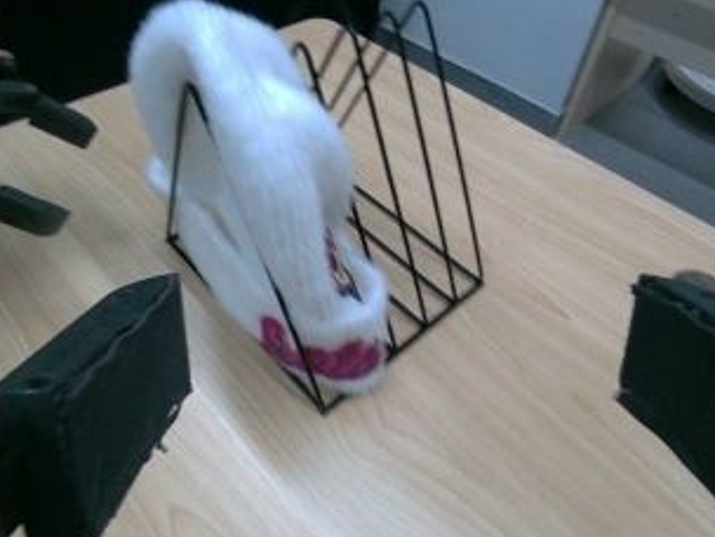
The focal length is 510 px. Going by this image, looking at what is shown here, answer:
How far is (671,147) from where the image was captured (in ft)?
5.019

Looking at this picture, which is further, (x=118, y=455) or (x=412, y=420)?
(x=412, y=420)

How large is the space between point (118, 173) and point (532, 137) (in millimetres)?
400

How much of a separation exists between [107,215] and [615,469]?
1.344ft

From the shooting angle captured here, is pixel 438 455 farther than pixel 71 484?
Yes

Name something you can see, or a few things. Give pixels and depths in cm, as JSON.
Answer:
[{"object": "rack", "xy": [417, 217], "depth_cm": 43.4}]

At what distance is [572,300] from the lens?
385 millimetres

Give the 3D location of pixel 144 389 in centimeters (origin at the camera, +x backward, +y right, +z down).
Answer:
(-7.6, -3.2, 1.8)

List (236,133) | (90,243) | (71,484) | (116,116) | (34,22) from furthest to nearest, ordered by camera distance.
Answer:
(34,22), (116,116), (90,243), (236,133), (71,484)

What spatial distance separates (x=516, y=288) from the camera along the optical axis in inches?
15.31

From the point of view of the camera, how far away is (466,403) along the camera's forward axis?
326mm

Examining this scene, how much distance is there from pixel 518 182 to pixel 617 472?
26.3 cm

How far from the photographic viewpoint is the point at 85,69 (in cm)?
144.5

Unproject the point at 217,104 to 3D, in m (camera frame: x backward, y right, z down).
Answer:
(-0.219, -0.060, -0.070)

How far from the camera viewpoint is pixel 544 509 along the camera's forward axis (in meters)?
0.286

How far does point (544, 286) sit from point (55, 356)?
1.231ft

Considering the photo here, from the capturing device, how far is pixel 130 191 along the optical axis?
43.6 centimetres

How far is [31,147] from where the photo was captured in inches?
18.44
